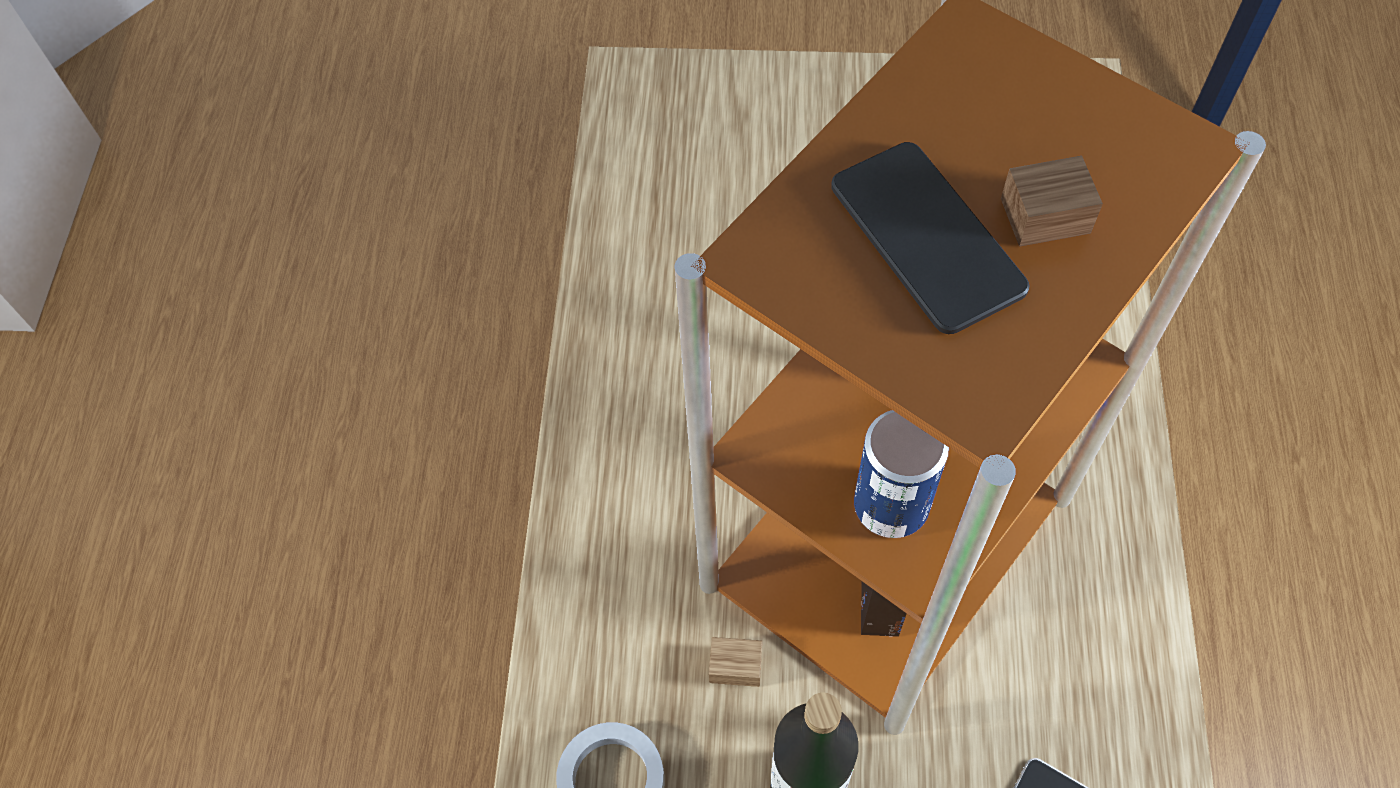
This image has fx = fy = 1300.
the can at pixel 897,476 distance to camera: 40 inches
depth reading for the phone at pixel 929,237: 35 inches
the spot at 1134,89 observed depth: 38 inches
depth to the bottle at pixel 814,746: 44 inches
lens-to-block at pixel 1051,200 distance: 34 inches
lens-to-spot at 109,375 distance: 99 inches
